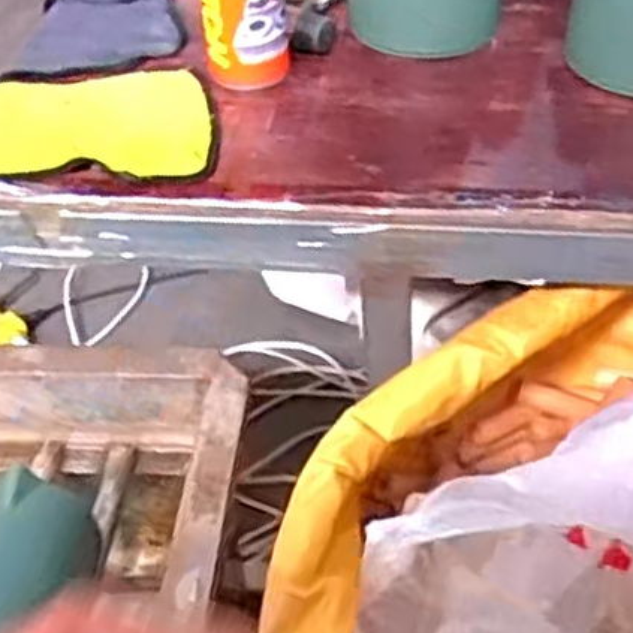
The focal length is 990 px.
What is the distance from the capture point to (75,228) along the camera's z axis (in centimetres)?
71.7

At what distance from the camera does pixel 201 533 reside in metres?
0.683

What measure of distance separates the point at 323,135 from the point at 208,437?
0.783 ft

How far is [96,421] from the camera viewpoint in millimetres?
832

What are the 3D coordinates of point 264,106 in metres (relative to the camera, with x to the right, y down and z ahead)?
(-0.041, -0.165, 0.772)

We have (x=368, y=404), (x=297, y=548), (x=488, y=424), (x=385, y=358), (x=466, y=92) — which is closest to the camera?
(x=297, y=548)

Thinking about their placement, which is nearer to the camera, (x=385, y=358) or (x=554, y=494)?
(x=554, y=494)

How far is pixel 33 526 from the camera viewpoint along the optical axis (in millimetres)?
698

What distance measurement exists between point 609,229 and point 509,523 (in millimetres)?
203

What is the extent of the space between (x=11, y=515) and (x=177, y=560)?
0.116 m

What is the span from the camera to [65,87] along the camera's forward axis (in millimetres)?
789

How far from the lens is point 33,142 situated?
757mm

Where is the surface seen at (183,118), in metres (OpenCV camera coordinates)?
(-0.101, -0.150, 0.749)

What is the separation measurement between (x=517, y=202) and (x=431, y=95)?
0.154 m

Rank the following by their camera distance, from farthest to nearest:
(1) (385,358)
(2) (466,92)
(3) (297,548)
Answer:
(1) (385,358)
(2) (466,92)
(3) (297,548)

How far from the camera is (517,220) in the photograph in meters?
0.658

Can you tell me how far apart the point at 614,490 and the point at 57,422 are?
451 millimetres

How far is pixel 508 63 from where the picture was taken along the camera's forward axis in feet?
2.627

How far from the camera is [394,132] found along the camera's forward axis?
735mm

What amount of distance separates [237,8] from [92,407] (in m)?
0.336

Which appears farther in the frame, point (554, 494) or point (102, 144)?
point (102, 144)

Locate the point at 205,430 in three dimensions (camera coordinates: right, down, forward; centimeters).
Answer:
(-8.0, 8.2, 76.1)

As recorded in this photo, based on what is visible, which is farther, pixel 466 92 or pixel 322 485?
pixel 466 92
